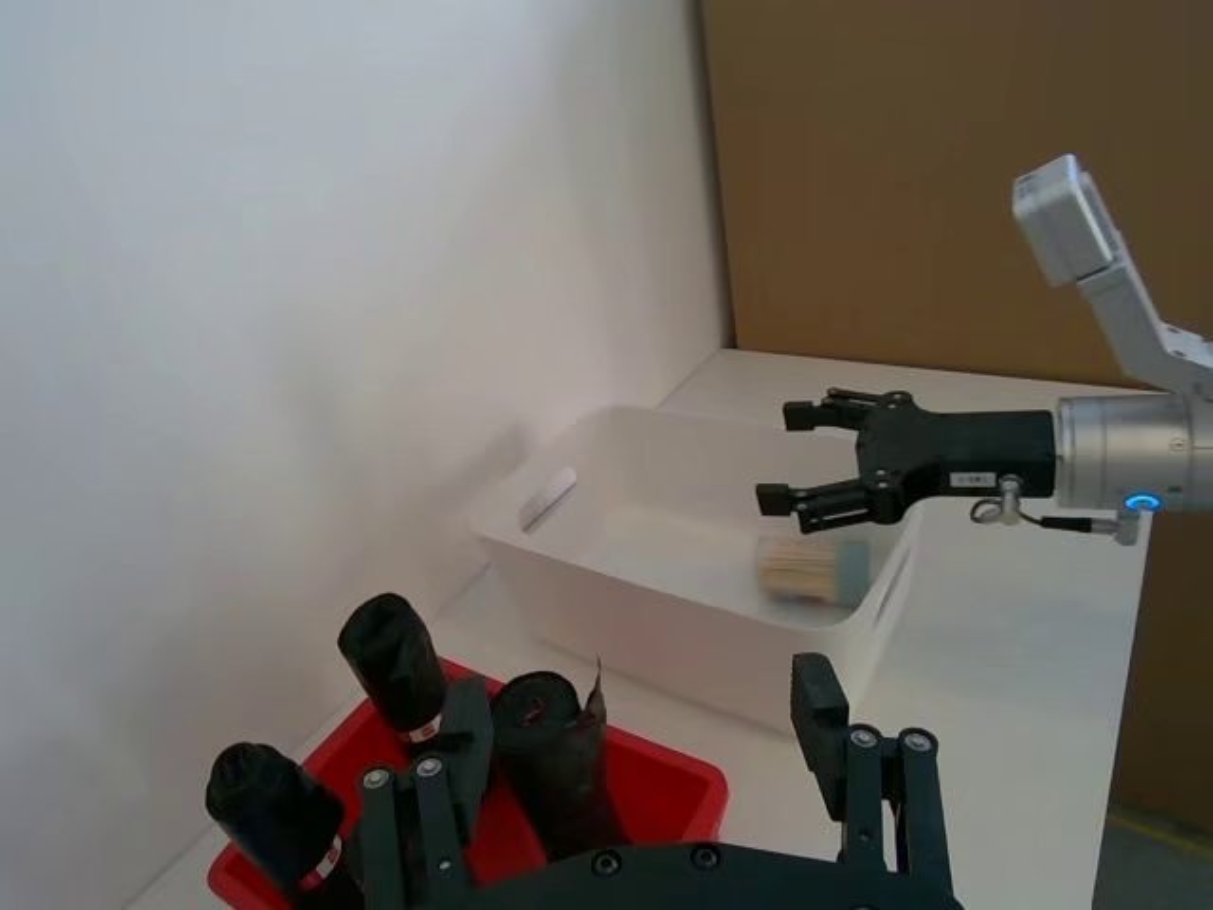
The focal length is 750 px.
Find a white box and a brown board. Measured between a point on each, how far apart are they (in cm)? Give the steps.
White box: pixel (620, 535), depth ≈ 69.1 cm
Brown board: pixel (878, 124), depth ≈ 74.3 cm
Offset across the image ≈ 48.0 cm
Depth offset = 74.3 − 69.1 = 5.2 cm
Straight-line distance = √(offset across the image² + depth offset²) = √(48.0² + 5.2²) = 48.3 cm
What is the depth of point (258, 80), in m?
0.46
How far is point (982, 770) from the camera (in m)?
0.44
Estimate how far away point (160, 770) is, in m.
0.48
